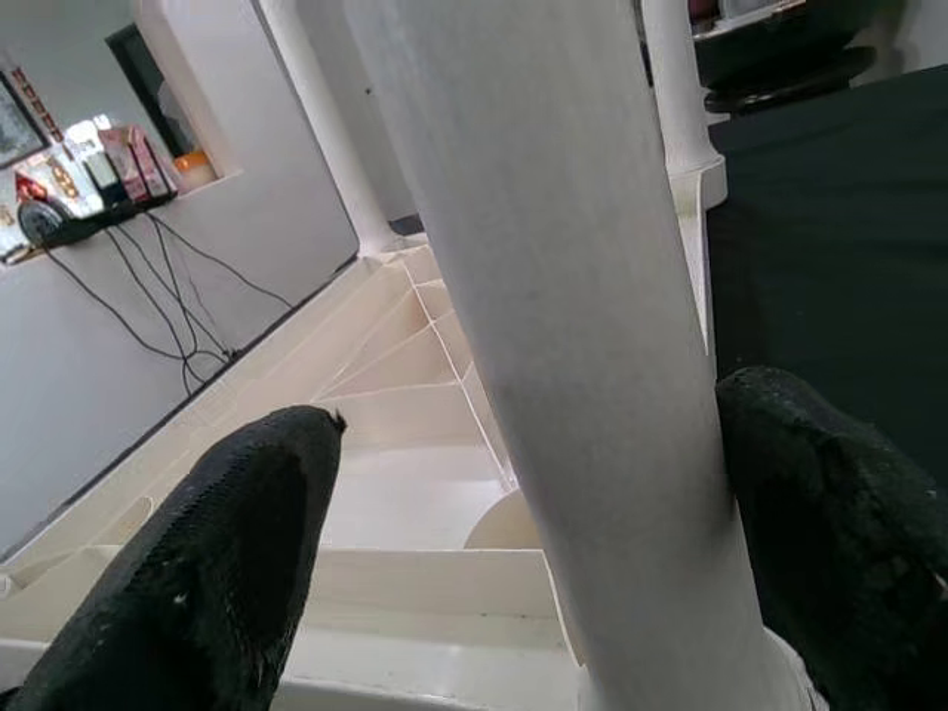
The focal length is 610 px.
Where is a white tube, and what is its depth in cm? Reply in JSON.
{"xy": [519, 104], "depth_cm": 6.6}
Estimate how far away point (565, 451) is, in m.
0.081
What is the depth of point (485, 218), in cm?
7.2
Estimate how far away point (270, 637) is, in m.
0.072
